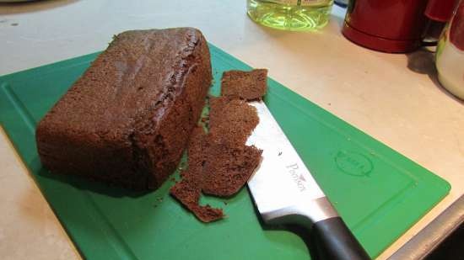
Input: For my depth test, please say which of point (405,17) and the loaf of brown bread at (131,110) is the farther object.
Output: Point (405,17) is deeper.
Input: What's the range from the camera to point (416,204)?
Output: Looks like 50.2 cm.
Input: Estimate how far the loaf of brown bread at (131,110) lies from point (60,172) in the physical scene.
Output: 9.4 cm or so.
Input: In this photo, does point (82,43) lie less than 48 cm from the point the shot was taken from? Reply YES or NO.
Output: NO.
